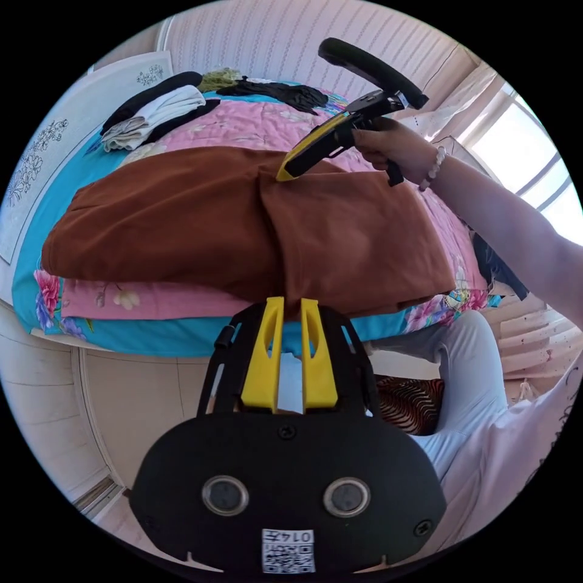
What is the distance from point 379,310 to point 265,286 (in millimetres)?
169

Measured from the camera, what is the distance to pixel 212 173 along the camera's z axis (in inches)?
7.82

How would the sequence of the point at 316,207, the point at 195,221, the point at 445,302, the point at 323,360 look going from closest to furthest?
1. the point at 323,360
2. the point at 195,221
3. the point at 316,207
4. the point at 445,302

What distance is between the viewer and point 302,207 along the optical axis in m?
0.20

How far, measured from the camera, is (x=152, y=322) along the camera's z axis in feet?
0.60

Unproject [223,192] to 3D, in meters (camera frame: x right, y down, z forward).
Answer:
(-0.090, -0.133, 0.183)

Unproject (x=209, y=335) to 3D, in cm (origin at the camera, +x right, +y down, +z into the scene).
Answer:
(-11.5, 5.2, 21.2)

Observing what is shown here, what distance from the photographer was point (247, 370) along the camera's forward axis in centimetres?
7.1

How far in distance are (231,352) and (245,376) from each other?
1.5 centimetres

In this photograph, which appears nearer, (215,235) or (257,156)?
(215,235)

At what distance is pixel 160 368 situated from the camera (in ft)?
1.97

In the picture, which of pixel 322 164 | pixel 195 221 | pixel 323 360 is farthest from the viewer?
pixel 322 164

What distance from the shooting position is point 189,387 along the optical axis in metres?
0.62

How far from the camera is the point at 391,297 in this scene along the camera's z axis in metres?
0.22

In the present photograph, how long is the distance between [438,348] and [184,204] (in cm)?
73.0

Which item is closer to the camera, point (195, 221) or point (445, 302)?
point (195, 221)

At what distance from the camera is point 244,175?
0.19 m

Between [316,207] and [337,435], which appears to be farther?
[316,207]

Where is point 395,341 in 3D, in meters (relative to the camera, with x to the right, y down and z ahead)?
(0.446, 0.194, 0.662)

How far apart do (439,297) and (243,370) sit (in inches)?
17.42

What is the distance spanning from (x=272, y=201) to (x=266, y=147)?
22.5 centimetres

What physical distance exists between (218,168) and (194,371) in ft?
2.50

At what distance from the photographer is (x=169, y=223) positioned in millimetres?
157
